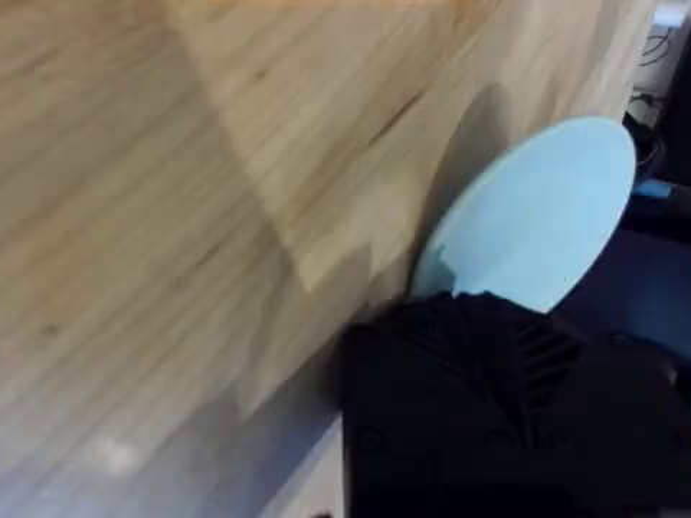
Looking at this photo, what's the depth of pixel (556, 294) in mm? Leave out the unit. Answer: 222
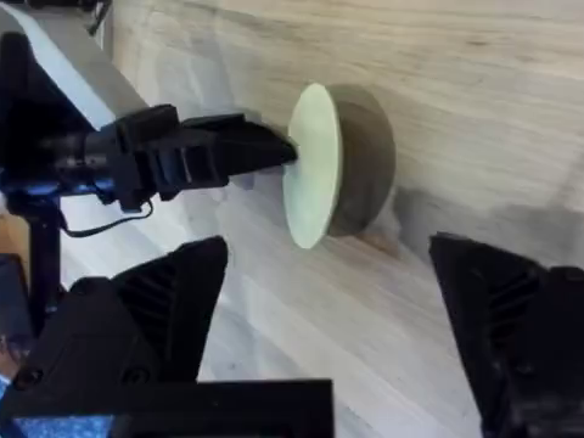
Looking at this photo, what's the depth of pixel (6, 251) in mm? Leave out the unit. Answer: 1349
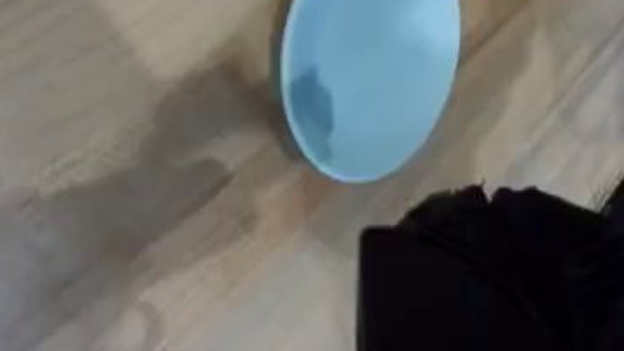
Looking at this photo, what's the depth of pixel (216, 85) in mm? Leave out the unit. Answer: 230
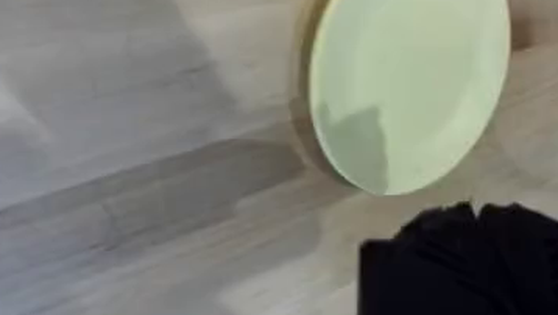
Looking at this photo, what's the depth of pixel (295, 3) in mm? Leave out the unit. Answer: 214
